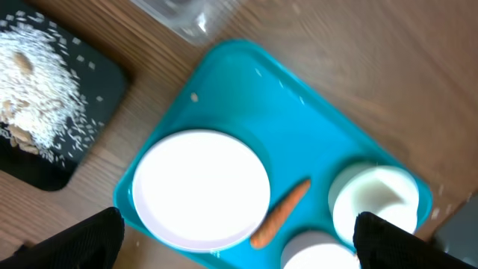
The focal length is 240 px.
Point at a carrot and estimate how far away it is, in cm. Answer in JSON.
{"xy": [263, 236], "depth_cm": 35.1}
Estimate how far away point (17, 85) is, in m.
0.287
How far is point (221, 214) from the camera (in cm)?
36.4
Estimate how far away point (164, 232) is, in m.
0.356
